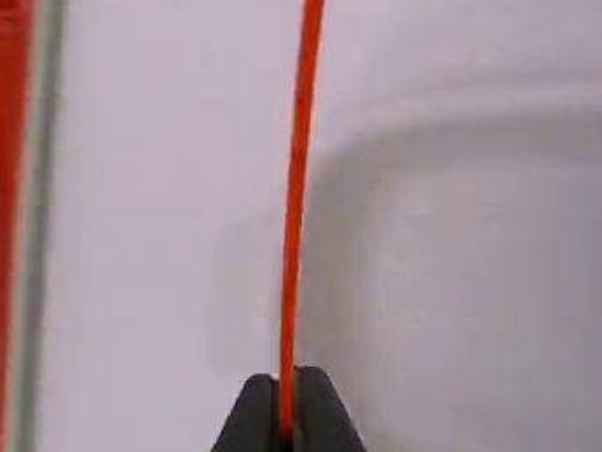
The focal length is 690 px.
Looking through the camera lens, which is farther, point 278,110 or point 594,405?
point 278,110

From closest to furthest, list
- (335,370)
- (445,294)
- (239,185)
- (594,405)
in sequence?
(594,405) → (445,294) → (335,370) → (239,185)

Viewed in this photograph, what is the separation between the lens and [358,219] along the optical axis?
0.268 meters

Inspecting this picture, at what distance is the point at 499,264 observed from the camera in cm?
24.3

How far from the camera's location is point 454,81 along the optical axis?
25.2 cm

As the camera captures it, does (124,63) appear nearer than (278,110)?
No

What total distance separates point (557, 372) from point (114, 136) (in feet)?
0.719

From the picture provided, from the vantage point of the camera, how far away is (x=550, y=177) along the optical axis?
23.4 cm

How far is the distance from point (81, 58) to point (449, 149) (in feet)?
0.645

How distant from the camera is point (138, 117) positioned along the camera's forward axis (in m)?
0.321

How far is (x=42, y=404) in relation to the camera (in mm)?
348

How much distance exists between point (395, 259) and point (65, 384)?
18.3cm

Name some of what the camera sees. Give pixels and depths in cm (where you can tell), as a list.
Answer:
- tie (309, 47)
- tray (42, 168): 34.5 cm

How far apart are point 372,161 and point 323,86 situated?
0.126 ft

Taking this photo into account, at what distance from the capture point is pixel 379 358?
0.867 ft

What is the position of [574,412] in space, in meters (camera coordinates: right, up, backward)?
(0.090, -0.061, -0.232)

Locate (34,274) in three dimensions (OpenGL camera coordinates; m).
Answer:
(-0.135, -0.024, -0.347)

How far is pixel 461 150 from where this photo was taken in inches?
9.82
